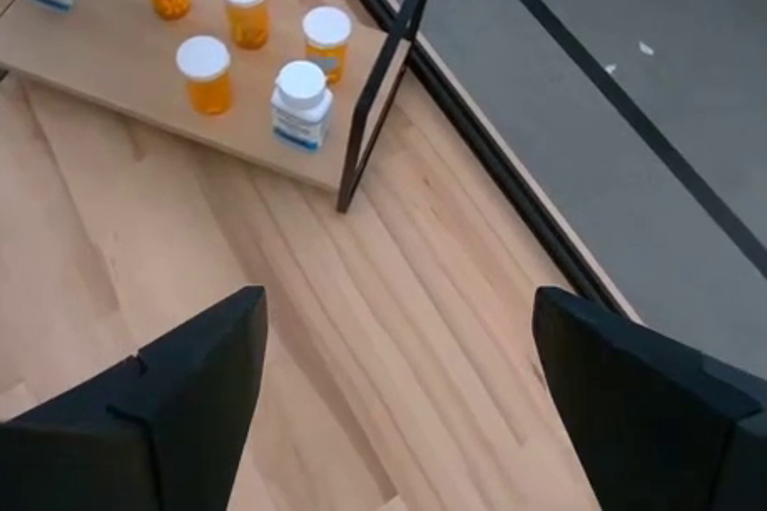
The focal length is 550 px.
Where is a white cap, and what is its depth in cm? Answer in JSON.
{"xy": [201, 52], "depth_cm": 47.7}
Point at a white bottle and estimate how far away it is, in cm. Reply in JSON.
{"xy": [301, 102], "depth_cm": 45.4}
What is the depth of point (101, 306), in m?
0.489
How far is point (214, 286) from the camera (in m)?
0.506
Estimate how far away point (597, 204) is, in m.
1.575
